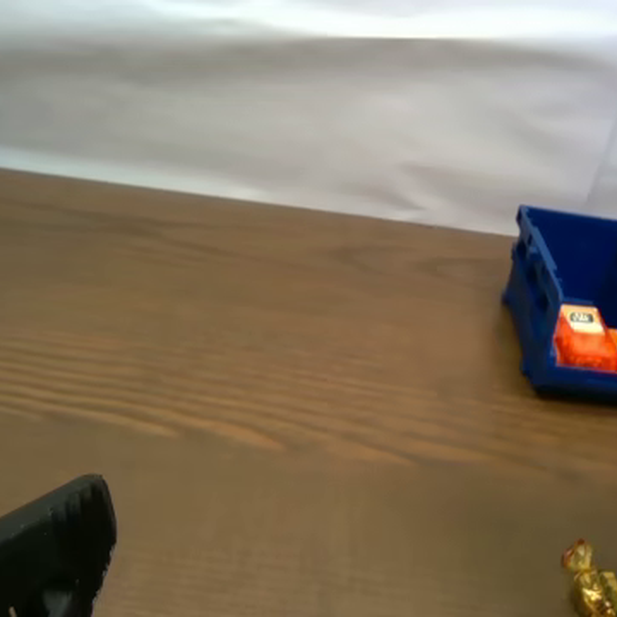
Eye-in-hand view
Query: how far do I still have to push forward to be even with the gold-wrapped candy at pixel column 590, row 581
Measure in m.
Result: About 0.113 m.
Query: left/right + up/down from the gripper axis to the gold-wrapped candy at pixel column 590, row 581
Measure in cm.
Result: 9.8 cm right / 15.8 cm down.
